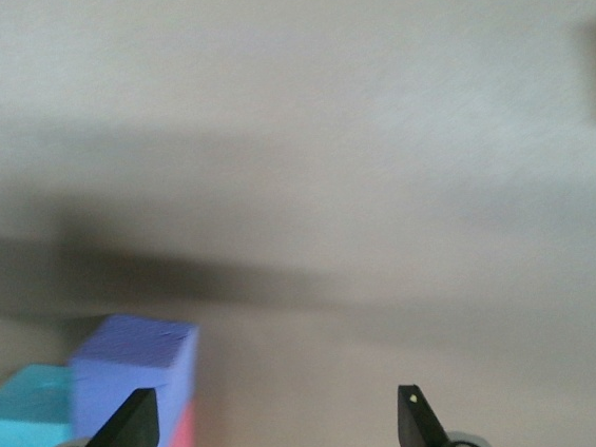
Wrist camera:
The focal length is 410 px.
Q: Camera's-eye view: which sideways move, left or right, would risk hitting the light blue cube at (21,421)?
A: left
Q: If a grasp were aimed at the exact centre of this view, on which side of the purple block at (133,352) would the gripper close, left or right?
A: right
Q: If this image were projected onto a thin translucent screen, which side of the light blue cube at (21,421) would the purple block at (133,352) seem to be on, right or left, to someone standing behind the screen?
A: left
